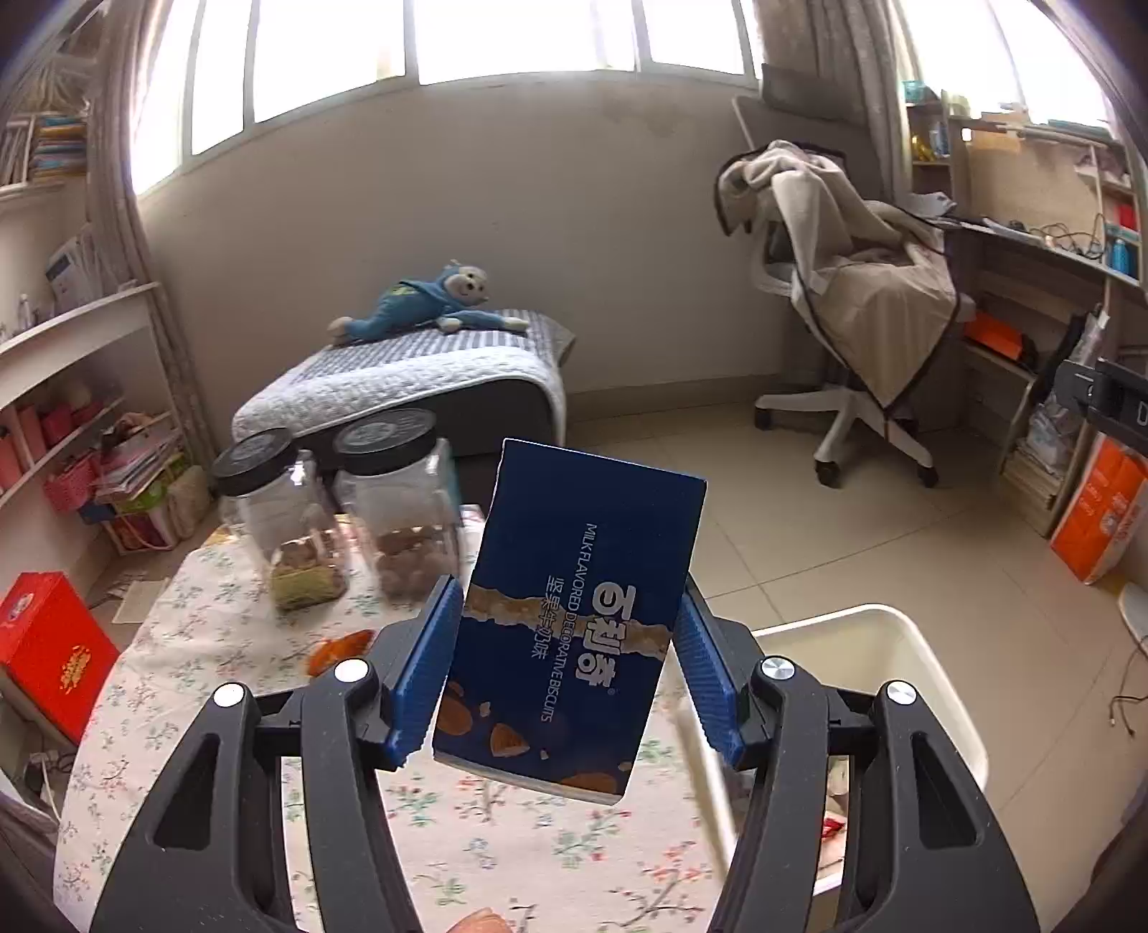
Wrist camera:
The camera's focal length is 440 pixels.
Measured side to side, is the dark blue biscuit box larger than 0.9 inches? Answer: Yep.
what is distance of the blue plush to the camera Answer: 33.6 inches.
Farther one, the floral tablecloth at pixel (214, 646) or the dark blue biscuit box? Answer: The floral tablecloth.
In this picture, how far from the camera is the white trash bin? Answer: 11.8 inches.
